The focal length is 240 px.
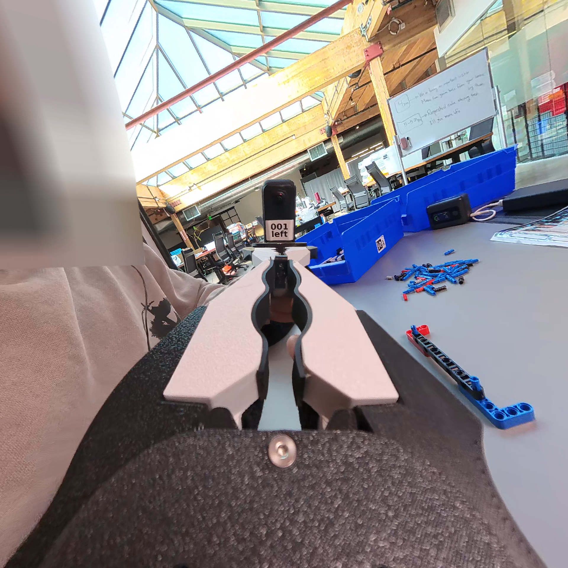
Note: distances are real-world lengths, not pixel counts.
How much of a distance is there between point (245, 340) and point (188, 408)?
26 mm

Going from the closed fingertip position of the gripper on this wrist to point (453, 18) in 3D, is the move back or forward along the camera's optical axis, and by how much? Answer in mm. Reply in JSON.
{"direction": "forward", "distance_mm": 3746}

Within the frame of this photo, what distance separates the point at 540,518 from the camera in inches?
4.41

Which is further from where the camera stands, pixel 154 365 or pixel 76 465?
pixel 154 365

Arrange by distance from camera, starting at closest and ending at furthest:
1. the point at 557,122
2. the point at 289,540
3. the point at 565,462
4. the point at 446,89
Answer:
the point at 289,540, the point at 565,462, the point at 446,89, the point at 557,122

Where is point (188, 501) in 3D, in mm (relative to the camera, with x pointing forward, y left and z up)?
(43, 17, -39)

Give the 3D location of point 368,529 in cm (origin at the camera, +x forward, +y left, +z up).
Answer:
(4.0, -1.4, -4.1)

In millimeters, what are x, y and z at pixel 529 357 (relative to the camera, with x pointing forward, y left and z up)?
(185, -191, -57)

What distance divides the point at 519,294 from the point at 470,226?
30.4 centimetres

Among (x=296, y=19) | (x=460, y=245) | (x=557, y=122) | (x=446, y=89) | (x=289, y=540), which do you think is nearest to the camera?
(x=289, y=540)

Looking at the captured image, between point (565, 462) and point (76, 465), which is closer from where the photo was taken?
point (76, 465)

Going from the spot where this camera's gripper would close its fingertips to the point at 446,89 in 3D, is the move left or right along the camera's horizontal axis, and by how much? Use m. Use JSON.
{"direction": "right", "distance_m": 1.627}

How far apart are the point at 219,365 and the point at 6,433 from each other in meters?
0.199

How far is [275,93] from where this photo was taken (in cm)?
453.3

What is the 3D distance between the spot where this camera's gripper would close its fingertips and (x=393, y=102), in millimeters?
3253

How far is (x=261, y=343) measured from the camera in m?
0.079

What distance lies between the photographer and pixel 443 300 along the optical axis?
0.298 m

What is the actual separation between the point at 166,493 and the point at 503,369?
0.241 meters

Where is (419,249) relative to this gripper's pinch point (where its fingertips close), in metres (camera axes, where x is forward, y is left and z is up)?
(0.343, -0.282, 0.058)

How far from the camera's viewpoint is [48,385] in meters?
0.190

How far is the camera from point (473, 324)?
9.49 inches

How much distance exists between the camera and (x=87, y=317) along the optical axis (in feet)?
0.815

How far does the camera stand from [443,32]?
4152 millimetres

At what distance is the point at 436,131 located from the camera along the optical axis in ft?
8.295

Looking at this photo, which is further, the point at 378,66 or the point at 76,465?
the point at 378,66

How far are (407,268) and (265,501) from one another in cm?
44.2

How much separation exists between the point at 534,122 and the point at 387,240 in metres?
5.772
